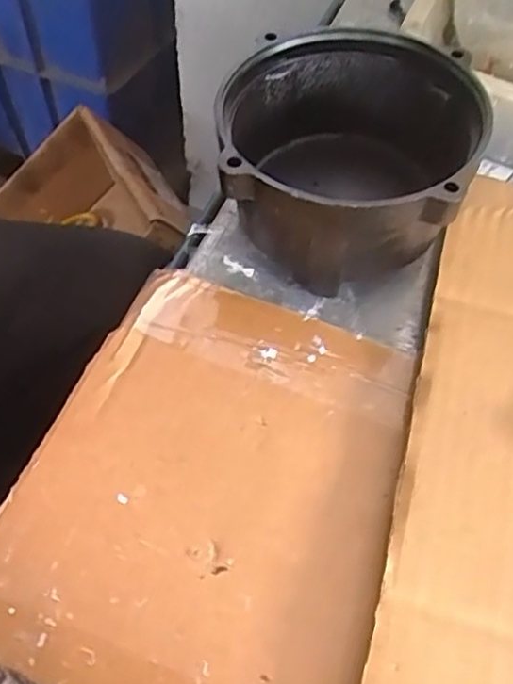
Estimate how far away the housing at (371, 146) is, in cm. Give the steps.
Edges: (216, 128), (493, 128)
Real size ≈ 14.6 cm
Size in pixels = 493 − 216 = 277 px
Focal length ≈ 660 px
Depth = focal length × real size / size in pixels = 660 × 14.6 / 277 = 34.8 cm
